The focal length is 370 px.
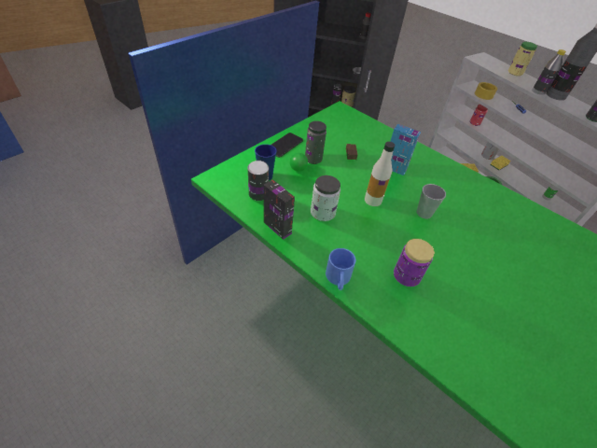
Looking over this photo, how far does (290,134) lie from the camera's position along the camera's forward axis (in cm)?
148.4

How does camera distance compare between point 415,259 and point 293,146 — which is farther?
point 293,146

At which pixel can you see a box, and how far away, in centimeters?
(403, 147), 129.9 centimeters

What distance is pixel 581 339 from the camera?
965 mm

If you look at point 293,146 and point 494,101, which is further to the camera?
point 494,101

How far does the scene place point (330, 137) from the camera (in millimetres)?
1505

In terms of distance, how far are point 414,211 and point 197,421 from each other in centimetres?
111.0

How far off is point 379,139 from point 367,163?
0.18 metres

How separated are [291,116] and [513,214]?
3.522 feet

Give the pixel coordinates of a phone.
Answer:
[286, 144]

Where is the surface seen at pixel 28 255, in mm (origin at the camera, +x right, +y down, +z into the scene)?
(-1342, 155, 1831)

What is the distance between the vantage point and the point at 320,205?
3.719 feet

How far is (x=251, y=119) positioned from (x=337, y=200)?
0.70 metres

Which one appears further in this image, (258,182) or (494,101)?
(494,101)

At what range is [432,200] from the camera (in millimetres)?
1152

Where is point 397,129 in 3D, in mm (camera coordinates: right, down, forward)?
(343, -327, 1271)

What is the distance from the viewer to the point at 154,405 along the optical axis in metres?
1.41

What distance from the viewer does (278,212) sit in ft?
3.48

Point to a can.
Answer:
(257, 179)

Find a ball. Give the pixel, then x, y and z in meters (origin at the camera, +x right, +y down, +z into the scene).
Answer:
(298, 161), at (0.002, -0.218, 1.296)

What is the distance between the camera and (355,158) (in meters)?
1.41
